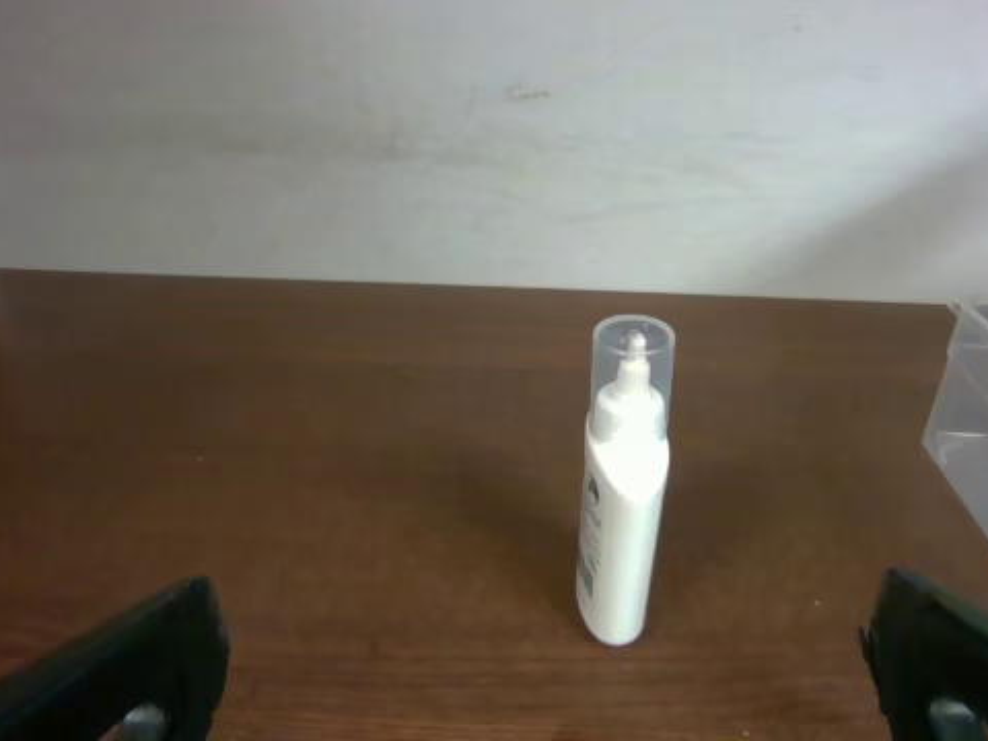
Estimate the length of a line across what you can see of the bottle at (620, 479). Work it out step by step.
Actual size ≈ 3.0 cm
Endpoints: (584, 478), (664, 482)
Size in pixels = √((664 − 584)² + (482 − 478)²) = 80 px
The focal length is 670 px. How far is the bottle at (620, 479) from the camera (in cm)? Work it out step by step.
Distance from the camera = focal length × actual size / size in pixels = 670 × 3.0 / 80 = 25.1 cm
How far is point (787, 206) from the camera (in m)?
0.582
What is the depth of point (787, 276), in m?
0.615
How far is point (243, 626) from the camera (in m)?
0.291
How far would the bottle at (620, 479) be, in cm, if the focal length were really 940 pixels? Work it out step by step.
Distance from the camera = focal length × actual size / size in pixels = 940 × 3.0 / 80 = 35.2 cm
